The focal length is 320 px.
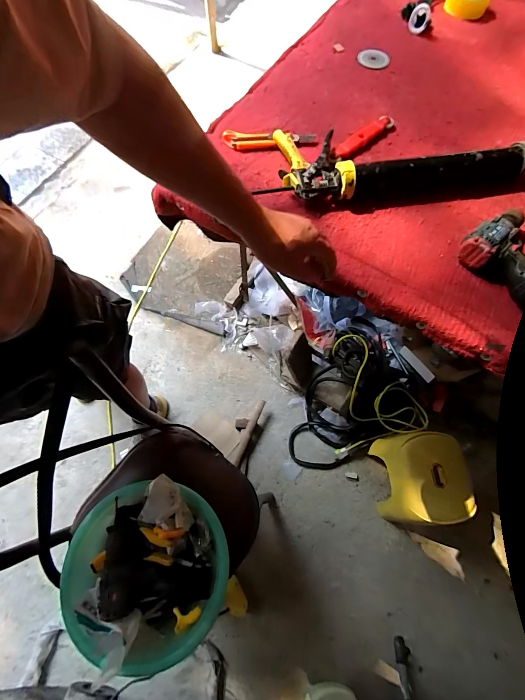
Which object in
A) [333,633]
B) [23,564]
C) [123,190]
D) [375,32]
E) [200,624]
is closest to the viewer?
[200,624]

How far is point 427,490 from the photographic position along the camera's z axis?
3.313 feet

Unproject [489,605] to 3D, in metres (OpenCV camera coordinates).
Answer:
(0.786, 0.883, 1.093)

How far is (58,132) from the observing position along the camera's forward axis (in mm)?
1890

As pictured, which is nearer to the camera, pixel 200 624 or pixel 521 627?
pixel 200 624

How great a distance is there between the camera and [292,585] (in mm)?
1095

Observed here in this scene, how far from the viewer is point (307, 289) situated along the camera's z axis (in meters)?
1.326

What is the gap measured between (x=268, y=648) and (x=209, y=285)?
1350mm

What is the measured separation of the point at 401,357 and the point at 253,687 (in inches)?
47.39

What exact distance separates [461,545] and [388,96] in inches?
57.02

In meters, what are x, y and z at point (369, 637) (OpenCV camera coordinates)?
(0.339, 0.911, 1.002)

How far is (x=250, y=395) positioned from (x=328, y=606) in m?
0.754

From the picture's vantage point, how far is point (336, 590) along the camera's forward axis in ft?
3.488

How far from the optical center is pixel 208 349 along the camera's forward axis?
1.369 metres

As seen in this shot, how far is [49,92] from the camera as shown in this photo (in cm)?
22.8

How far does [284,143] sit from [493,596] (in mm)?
1551

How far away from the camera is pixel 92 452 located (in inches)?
46.70

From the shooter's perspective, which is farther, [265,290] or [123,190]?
[123,190]

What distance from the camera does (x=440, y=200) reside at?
62.0 cm

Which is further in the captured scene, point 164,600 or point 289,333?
point 289,333

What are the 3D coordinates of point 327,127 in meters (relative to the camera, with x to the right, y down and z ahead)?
(0.144, -0.491, 0.697)

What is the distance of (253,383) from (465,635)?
1127mm

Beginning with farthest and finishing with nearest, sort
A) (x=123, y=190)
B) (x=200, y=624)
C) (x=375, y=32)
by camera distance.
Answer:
(x=123, y=190)
(x=375, y=32)
(x=200, y=624)
